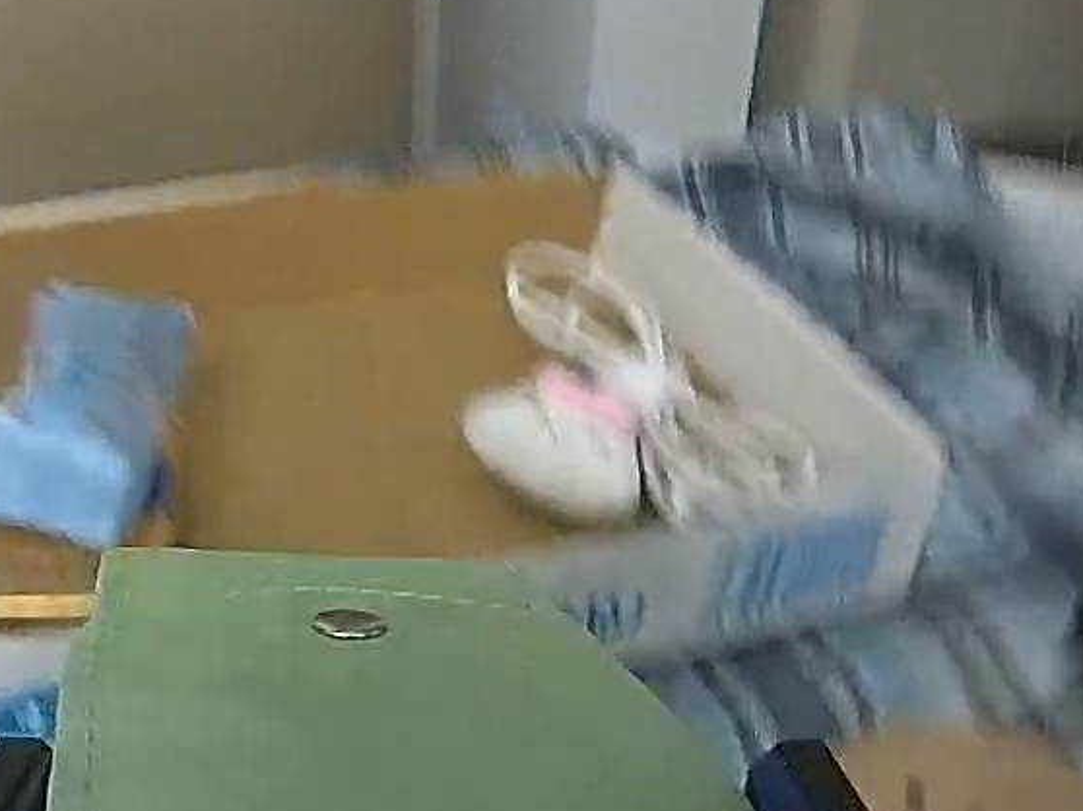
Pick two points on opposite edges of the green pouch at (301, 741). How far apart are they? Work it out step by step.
Physical size ≈ 6.9 cm
Edges: (59, 733), (717, 755)
Size in pixels = √((717 - 59)² + (755 - 733)²) = 658 px
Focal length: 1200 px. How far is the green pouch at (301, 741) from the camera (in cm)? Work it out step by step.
Depth = focal length × physical size / size in pixels = 1200 × 6.9 / 658 = 12.6 cm
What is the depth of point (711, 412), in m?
0.316
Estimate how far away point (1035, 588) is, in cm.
27.9
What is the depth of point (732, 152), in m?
0.441
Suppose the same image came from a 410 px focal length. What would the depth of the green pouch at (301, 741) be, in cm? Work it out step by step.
Depth = focal length × physical size / size in pixels = 410 × 6.9 / 658 = 4.3 cm
